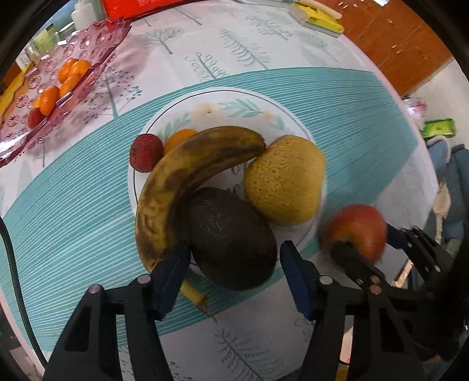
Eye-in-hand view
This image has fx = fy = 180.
From the yellow pear located at [284, 179], the spot where the dark avocado located at [229, 237] is lies, in the camera's frame, 1.3 inches left, 1.4 inches down and 0.0 inches forward.
With respect to the spotted banana, the yellow pear is positioned to the right in the frame.
Toward the strawberry located at [146, 152], the white floral plate located at [234, 103] needs a camera-frame move of 2.8 inches left, 2.8 inches down and 2.1 inches back.
the white floral plate located at [234, 103] is the destination; in depth from the camera, the spotted banana goes farther
